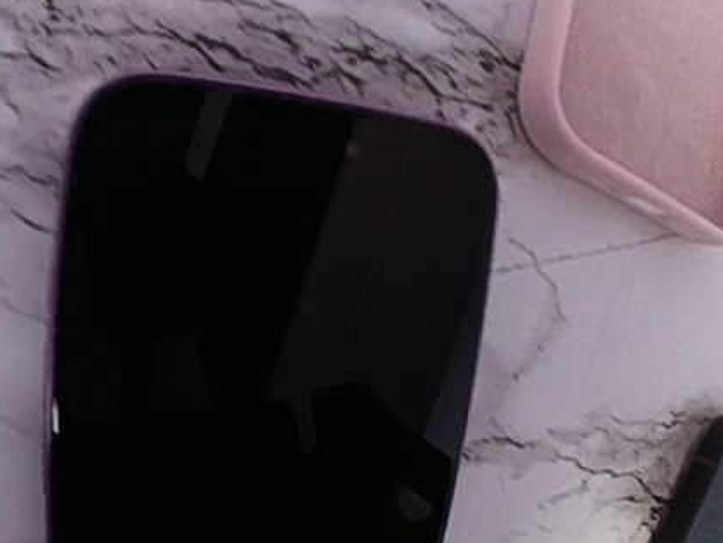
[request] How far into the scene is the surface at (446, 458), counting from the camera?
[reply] Roughly 0.107 m from the viewpoint.
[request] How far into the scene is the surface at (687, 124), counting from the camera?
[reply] Roughly 0.137 m from the viewpoint.
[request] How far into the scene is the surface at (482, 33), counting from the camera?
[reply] Roughly 0.113 m from the viewpoint.
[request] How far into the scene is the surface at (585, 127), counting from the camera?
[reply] Roughly 0.123 m from the viewpoint.
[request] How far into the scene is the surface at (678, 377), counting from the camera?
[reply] Roughly 0.140 m from the viewpoint.
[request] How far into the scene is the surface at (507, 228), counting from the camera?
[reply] Roughly 0.117 m from the viewpoint.
